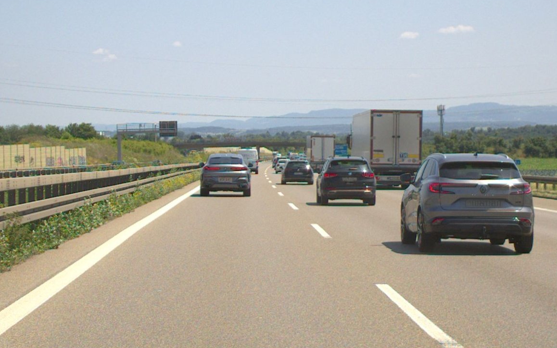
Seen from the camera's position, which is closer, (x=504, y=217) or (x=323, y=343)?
(x=323, y=343)

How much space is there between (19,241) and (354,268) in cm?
444

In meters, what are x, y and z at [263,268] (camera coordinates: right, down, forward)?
(-0.20, 1.25, 21.89)

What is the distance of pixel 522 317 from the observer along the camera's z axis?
15.6 meters

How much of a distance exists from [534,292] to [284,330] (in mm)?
5005

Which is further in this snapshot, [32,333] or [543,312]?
[543,312]

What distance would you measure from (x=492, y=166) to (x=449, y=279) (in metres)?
4.89

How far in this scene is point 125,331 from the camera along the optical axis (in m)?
14.1

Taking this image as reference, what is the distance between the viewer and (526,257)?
2485 cm

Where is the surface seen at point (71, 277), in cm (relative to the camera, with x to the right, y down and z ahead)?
(-253, 125, 2016)

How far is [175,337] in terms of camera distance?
13672 mm

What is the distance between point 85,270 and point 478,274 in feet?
16.6

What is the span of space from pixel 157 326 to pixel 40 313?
159cm

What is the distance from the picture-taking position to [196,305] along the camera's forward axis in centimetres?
1661

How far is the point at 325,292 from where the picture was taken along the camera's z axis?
18.3 m

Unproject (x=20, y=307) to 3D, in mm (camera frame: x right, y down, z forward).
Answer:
(-2519, 1298, 16059)

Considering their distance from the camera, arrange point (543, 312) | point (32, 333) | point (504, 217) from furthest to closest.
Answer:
point (504, 217) > point (543, 312) > point (32, 333)

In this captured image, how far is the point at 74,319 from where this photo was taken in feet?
49.4

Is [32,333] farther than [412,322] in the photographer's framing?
No

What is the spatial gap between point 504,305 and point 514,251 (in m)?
9.53

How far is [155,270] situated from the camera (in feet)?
69.6

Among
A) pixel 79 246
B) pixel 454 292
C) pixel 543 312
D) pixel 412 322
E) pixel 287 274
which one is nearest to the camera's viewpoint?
pixel 412 322

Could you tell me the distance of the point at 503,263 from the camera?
77.3ft
